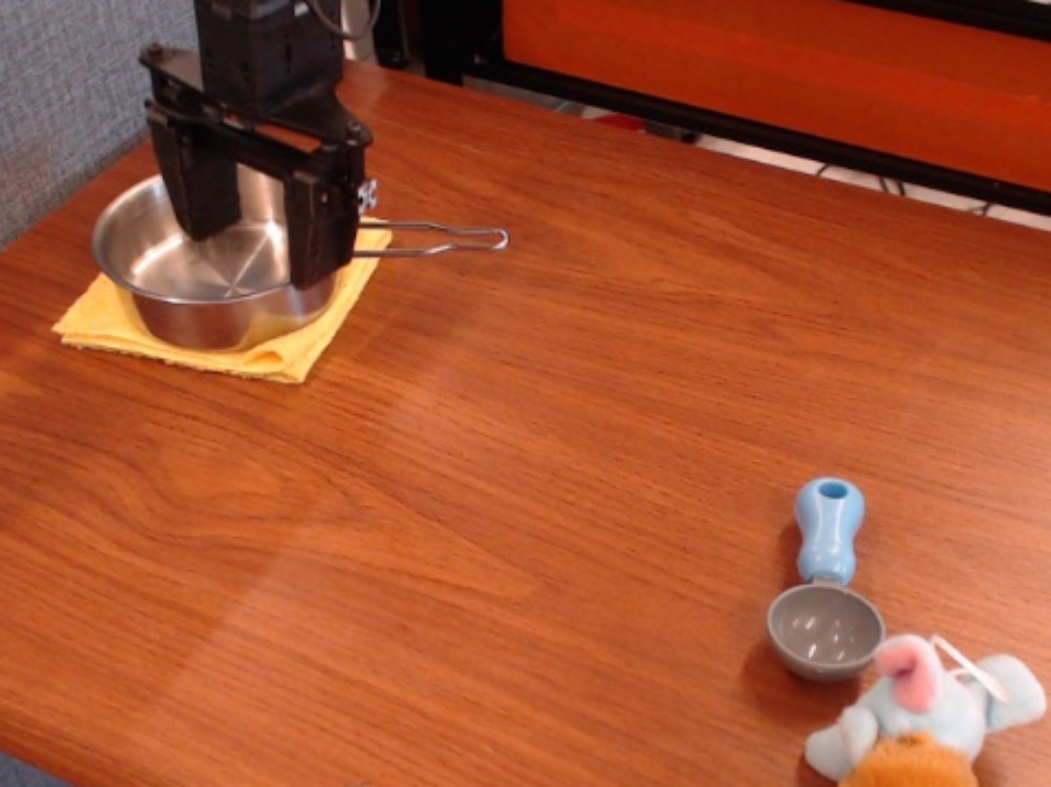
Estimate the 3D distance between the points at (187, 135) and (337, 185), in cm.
6.6
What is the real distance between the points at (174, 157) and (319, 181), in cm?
6.9
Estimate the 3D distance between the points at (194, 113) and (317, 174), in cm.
6.6
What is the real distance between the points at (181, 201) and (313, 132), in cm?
7.8
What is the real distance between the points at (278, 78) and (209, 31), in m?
0.03
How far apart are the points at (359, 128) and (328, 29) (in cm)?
4.2
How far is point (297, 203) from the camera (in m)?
0.47
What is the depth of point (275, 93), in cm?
46.3
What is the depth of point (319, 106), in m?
0.47
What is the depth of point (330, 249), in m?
0.50
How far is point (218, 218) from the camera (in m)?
0.53
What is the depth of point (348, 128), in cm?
46.1
